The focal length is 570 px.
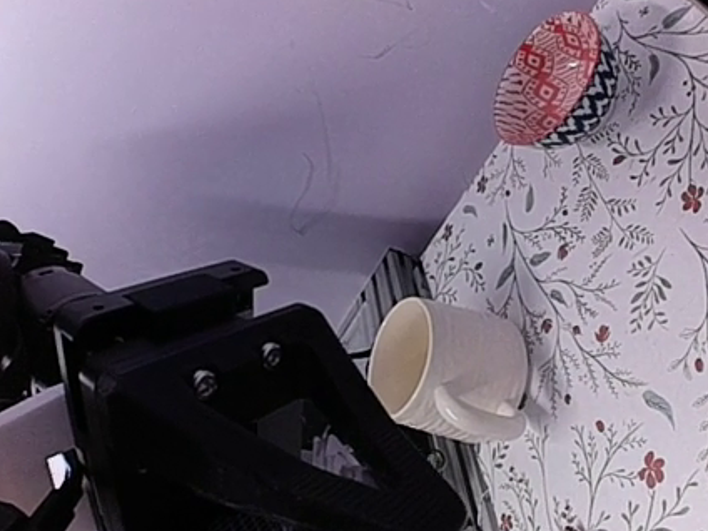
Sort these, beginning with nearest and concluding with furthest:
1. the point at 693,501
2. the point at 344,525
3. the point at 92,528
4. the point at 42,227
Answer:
the point at 344,525 < the point at 92,528 < the point at 693,501 < the point at 42,227

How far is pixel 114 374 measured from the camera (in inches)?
4.62

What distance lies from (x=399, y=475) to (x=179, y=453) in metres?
0.047

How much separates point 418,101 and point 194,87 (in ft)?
0.743

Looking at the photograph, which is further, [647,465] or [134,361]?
[647,465]

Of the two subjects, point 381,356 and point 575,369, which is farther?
point 381,356

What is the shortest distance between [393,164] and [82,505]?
52.2 centimetres

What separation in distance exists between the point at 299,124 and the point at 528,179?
24.2cm

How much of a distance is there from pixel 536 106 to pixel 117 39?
39.2cm

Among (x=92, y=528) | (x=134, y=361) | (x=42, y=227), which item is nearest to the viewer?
(x=134, y=361)

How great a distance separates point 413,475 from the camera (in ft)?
0.370

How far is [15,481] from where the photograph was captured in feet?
0.399

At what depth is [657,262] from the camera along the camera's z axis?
12.39 inches

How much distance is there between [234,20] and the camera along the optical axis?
0.502 m

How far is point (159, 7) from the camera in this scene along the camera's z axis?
482mm

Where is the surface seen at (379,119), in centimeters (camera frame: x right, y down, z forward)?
(2.6, -15.2, 58.1)

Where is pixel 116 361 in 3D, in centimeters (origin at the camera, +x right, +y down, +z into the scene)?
(-5.6, 2.1, 12.3)

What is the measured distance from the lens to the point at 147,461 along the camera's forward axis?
0.119 metres

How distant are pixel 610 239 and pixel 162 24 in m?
0.436

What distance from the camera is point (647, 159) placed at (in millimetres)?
345

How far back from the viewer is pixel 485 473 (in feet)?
1.313

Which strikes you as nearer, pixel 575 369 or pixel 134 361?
pixel 134 361

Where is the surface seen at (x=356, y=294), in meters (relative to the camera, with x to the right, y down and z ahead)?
(0.003, 0.037, 0.729)
